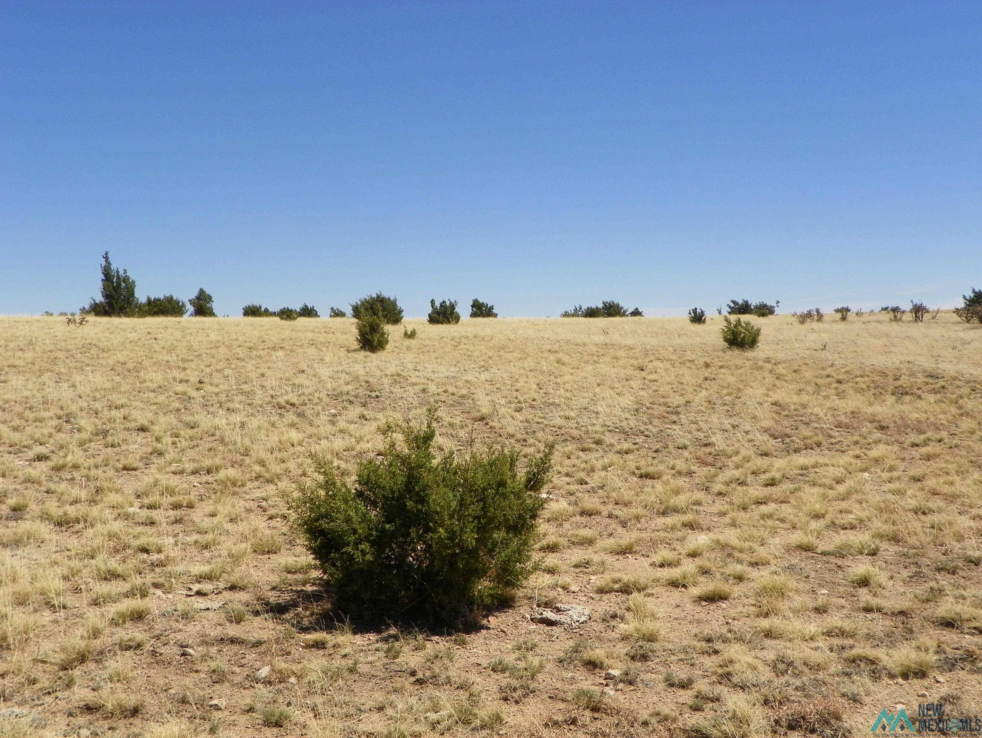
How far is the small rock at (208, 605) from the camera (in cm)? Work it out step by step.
Opposite edges: (194, 604), (225, 603)
Physical size ≈ 31.2 cm
Apparent size = √((225 - 194)² + (604 - 603)²) = 31 px
Focal length ≈ 590 px
Distance from the camera = focal length · physical size / apparent size = 590 · 31.2 / 31 = 593.8 cm
